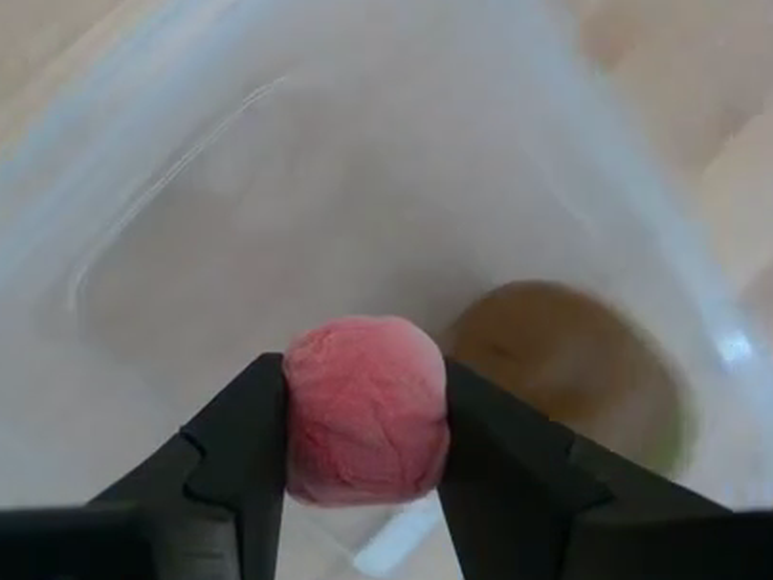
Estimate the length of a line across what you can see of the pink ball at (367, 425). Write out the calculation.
Real size ≈ 2.7 cm
Edges: (365, 316), (369, 502)
Size in pixels = √((369 − 365)² + (502 − 316)²) = 186 px
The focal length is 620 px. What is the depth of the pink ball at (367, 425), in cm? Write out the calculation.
Depth = focal length × real size ÷ size in pixels = 620 × 2.7 ÷ 186 = 9.0 cm
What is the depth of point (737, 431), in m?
0.219
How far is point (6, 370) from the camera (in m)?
0.136
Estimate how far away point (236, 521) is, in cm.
6.1
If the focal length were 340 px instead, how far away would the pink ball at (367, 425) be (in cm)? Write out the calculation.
Depth = focal length × real size ÷ size in pixels = 340 × 2.7 ÷ 186 = 4.9 cm
